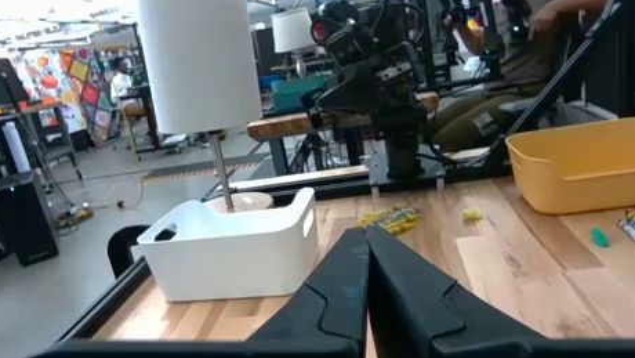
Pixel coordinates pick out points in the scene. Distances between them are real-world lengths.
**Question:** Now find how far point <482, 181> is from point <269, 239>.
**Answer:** 41.1 cm

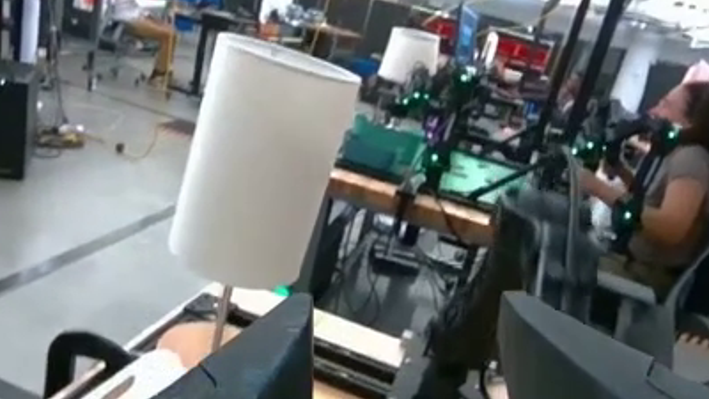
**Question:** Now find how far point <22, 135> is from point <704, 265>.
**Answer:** 343.6 cm

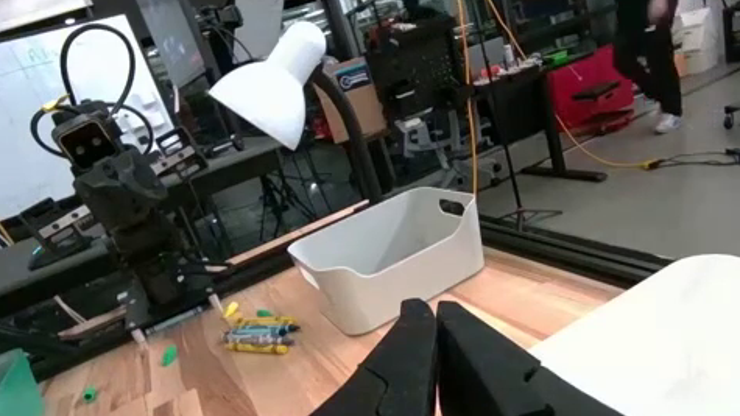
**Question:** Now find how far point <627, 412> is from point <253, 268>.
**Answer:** 58.8 cm

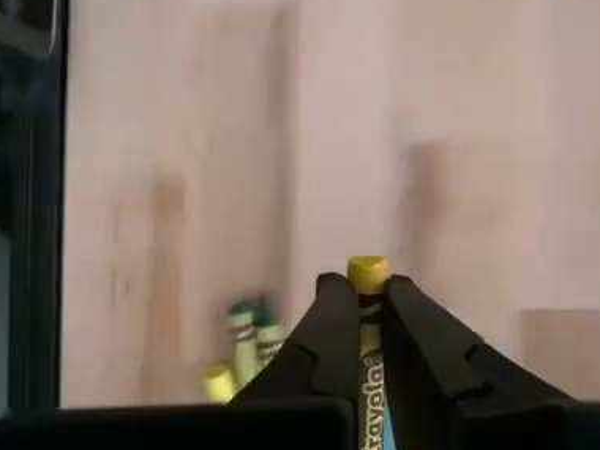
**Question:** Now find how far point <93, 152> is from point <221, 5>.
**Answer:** 7.7 cm

